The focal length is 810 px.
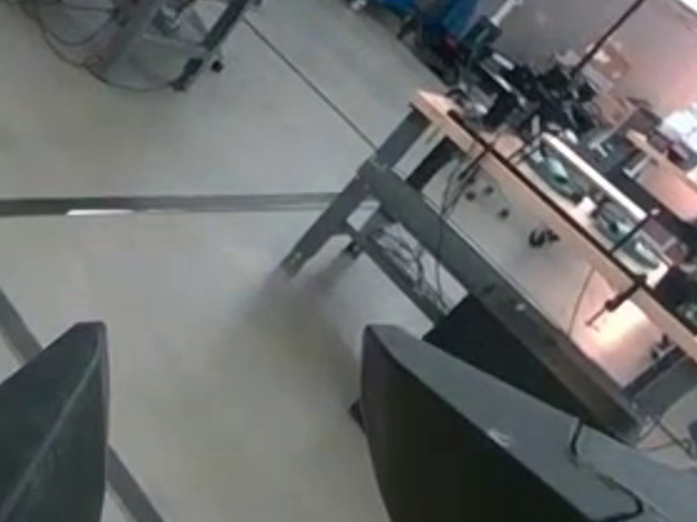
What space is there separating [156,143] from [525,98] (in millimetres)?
1411

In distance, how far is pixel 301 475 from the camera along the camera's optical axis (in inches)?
90.39

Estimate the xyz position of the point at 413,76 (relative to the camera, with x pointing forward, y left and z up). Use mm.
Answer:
(5712, -418, 1264)

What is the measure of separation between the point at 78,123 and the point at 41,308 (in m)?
1.111

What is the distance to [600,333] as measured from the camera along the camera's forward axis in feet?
10.023

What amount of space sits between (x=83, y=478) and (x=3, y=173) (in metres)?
2.527

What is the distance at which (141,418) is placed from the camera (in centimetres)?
201.5

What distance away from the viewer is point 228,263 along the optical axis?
2.923 m

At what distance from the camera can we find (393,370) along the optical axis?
10.1cm

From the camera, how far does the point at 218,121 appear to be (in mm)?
3891

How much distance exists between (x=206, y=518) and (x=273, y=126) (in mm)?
2772

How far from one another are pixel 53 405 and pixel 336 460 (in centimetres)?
245.4

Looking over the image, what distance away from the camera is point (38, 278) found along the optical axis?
6.979 feet

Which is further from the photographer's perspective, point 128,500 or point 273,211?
point 273,211

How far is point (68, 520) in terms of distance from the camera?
74 millimetres

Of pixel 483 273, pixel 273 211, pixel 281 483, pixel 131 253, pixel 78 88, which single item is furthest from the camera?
pixel 273 211

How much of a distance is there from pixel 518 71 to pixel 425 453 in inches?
123.25

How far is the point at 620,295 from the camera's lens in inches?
108.33

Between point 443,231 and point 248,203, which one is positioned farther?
point 248,203

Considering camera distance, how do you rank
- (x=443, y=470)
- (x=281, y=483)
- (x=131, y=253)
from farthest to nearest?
(x=131, y=253)
(x=281, y=483)
(x=443, y=470)

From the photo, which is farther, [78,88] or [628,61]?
[628,61]

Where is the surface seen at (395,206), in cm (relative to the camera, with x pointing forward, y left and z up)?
(300.7, -15.4, 19.9)

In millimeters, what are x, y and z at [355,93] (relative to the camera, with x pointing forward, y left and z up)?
(5391, -31, 1092)
